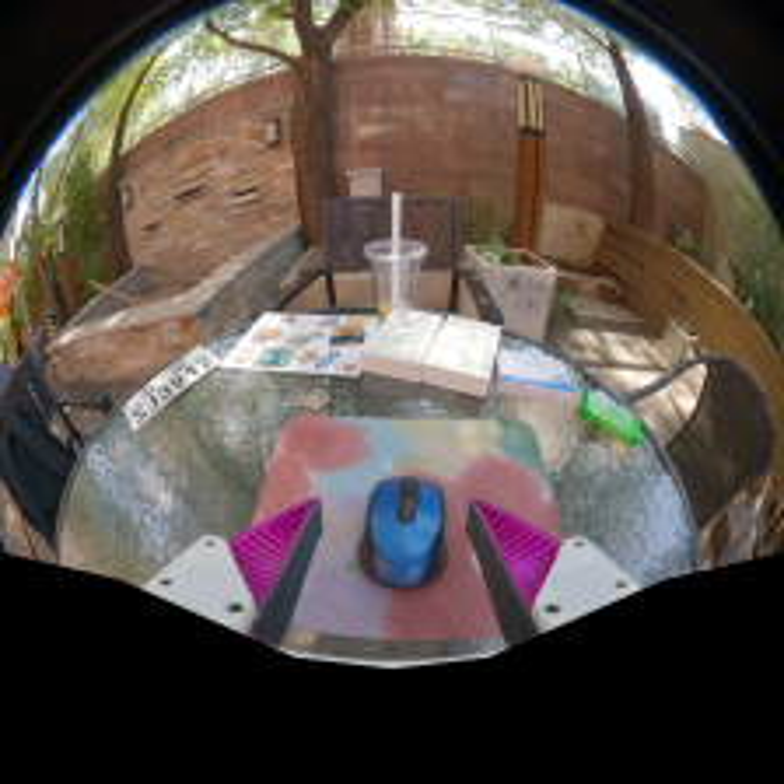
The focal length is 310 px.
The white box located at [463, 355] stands 3cm high.
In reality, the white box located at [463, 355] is 7cm wide.
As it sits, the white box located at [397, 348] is 3cm tall.
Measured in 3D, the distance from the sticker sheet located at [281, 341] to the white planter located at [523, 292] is 141cm.
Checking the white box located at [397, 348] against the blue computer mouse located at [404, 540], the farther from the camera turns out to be the white box.
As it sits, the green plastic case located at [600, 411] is 2cm tall.
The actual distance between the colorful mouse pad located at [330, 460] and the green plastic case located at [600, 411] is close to 29cm.
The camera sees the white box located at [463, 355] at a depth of 35cm.
